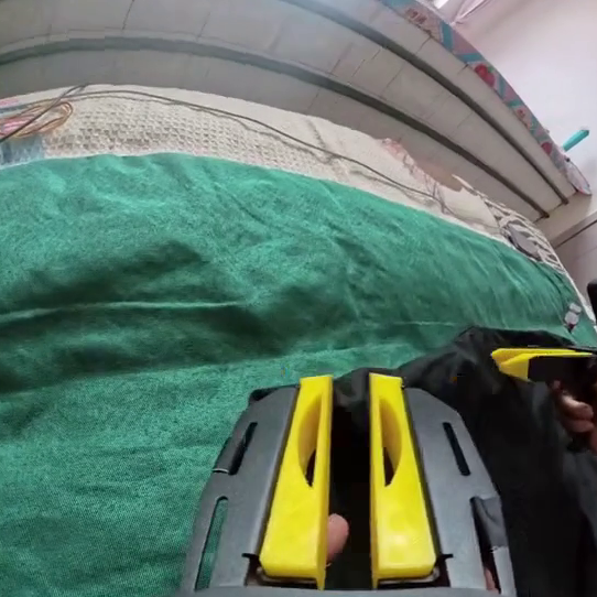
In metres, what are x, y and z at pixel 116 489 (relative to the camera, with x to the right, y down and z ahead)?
(-0.109, 0.096, 0.137)

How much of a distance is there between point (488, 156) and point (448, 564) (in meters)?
1.915

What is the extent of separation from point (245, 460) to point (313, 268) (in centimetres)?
21.5

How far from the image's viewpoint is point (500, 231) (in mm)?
667

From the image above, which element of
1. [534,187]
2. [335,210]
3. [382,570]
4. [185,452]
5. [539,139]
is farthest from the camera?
[534,187]

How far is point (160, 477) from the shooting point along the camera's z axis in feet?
0.493

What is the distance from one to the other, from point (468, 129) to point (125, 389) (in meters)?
1.676

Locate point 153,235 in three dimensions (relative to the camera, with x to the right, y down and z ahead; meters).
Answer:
(-0.107, -0.051, 0.223)

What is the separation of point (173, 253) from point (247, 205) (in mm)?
91

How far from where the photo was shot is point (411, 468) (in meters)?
0.071

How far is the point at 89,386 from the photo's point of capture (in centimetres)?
16.8

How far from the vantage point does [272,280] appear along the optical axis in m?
0.255

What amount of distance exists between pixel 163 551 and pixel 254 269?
205mm

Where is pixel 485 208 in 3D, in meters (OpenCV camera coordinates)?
(0.458, -0.258, 0.703)

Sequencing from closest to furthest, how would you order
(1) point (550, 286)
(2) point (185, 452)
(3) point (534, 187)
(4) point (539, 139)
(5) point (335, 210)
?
(2) point (185, 452) → (5) point (335, 210) → (1) point (550, 286) → (4) point (539, 139) → (3) point (534, 187)

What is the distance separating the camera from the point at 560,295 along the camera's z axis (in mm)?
656

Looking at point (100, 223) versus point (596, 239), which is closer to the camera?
point (100, 223)

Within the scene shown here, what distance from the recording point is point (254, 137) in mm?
404

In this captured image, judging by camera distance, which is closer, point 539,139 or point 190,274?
point 190,274

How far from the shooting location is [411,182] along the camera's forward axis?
0.544 m

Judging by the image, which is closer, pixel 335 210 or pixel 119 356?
pixel 119 356

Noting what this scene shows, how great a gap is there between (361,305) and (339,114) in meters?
1.151

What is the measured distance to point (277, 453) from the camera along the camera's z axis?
81 mm
